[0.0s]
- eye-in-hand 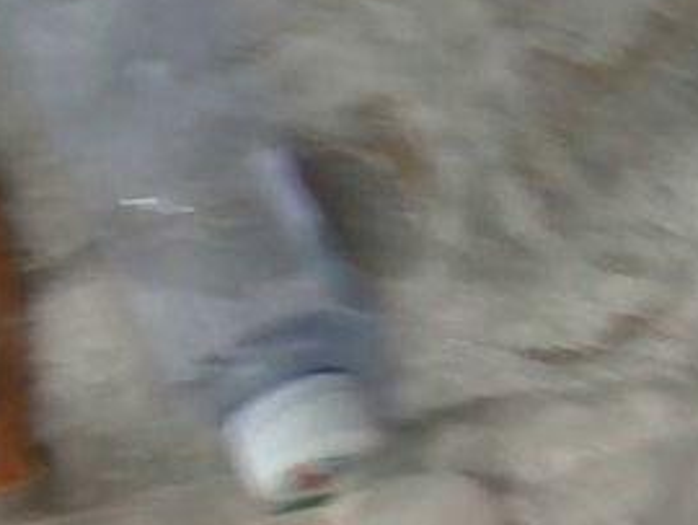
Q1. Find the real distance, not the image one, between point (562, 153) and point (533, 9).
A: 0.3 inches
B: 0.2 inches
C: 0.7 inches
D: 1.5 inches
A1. D: 1.5 inches

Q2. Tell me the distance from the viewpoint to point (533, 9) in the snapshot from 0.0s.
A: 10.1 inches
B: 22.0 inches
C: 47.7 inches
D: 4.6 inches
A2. A: 10.1 inches

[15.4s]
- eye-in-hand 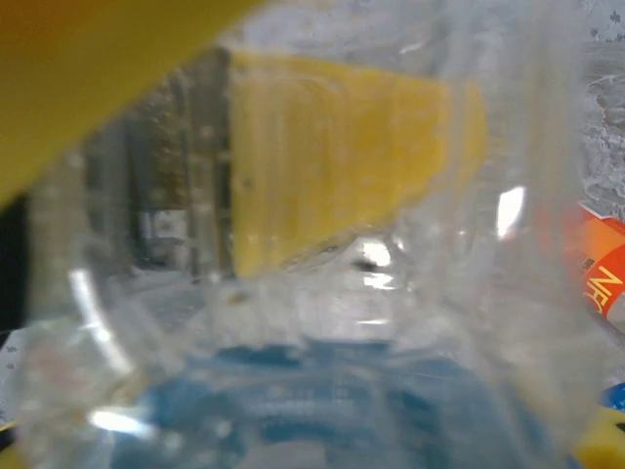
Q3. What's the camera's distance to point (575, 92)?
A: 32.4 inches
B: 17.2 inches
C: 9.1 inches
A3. B: 17.2 inches

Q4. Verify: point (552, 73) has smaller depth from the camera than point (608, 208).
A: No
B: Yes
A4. A: No

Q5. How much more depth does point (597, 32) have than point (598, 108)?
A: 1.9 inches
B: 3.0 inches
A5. B: 3.0 inches

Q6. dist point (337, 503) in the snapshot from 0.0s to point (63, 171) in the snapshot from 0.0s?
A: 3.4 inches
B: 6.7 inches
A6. B: 6.7 inches

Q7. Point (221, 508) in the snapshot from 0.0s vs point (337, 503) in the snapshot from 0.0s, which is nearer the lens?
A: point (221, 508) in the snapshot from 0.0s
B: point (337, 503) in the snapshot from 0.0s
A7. B: point (337, 503) in the snapshot from 0.0s

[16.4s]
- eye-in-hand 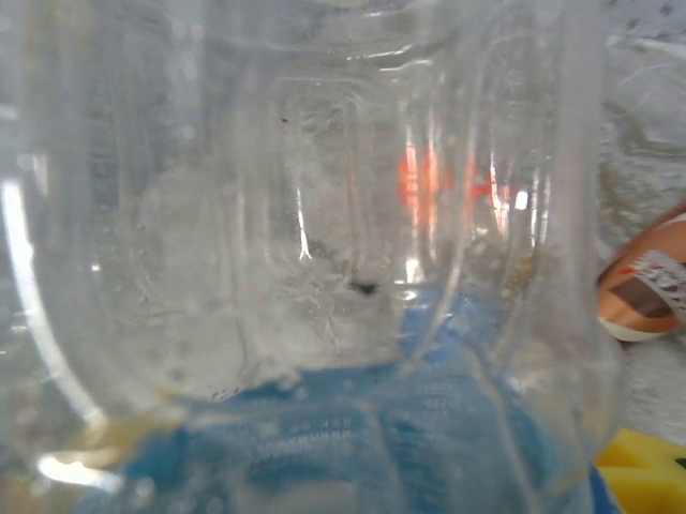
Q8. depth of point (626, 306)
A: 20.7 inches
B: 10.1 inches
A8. B: 10.1 inches

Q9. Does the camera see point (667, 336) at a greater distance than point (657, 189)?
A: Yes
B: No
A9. B: No

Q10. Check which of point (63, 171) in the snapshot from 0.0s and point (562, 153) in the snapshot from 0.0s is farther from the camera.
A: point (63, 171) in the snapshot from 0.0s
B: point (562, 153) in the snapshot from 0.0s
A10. A: point (63, 171) in the snapshot from 0.0s

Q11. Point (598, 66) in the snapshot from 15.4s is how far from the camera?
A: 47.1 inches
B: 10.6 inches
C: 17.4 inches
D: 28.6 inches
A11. C: 17.4 inches

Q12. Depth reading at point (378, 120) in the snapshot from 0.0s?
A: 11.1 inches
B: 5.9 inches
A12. A: 11.1 inches

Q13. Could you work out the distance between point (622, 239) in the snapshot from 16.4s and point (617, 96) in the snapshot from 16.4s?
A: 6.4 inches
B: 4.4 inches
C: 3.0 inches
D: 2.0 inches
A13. A: 6.4 inches

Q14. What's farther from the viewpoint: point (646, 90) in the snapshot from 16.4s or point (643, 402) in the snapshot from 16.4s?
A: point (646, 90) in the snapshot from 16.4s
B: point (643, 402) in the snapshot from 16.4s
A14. A: point (646, 90) in the snapshot from 16.4s

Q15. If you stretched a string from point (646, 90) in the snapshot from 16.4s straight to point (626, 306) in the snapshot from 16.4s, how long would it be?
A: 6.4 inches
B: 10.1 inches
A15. B: 10.1 inches

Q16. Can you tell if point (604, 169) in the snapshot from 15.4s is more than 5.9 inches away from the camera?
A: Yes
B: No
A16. A: Yes

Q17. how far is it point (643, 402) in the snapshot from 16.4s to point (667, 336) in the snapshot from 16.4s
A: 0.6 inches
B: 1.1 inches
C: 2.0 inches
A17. C: 2.0 inches

